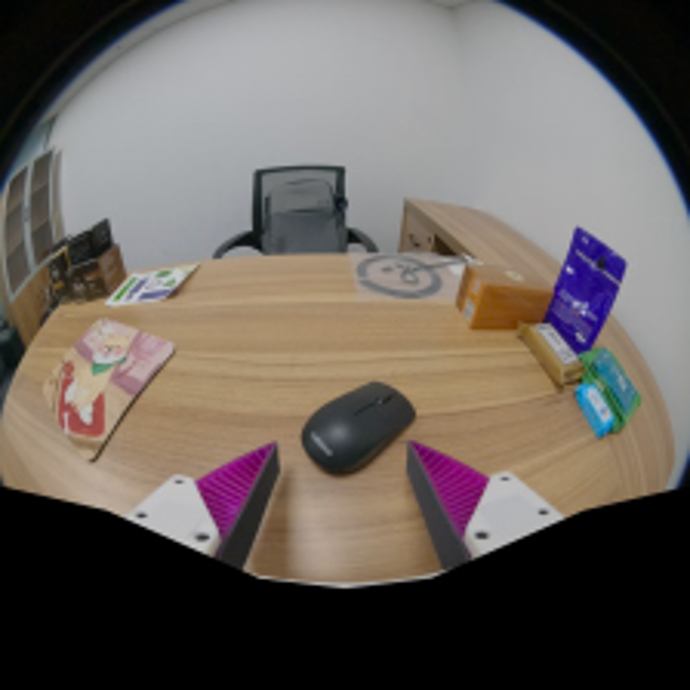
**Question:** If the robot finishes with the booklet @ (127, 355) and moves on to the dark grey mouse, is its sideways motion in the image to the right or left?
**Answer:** right

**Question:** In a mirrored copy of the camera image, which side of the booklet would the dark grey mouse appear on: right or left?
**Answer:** left

